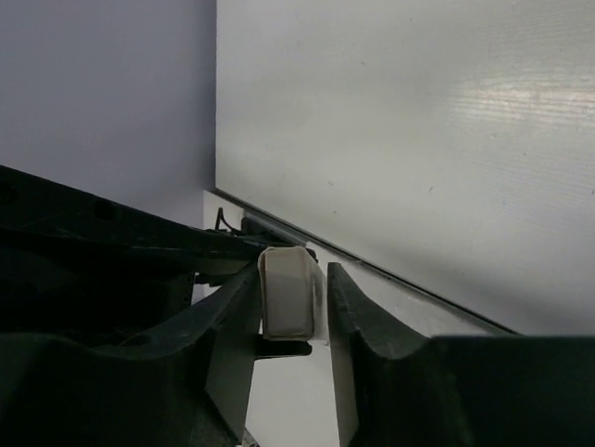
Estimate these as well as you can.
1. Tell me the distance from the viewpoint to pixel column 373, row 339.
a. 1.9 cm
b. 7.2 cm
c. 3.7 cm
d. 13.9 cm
b.
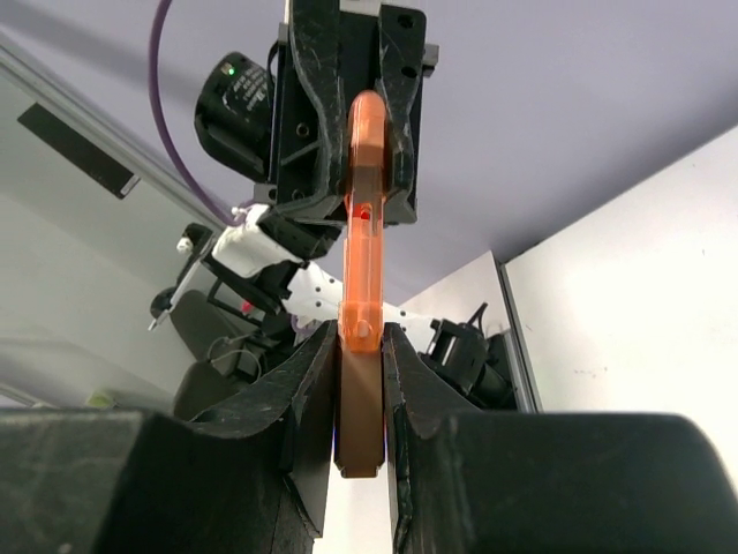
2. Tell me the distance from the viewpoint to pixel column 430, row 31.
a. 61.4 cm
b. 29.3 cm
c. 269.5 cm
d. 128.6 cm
a.
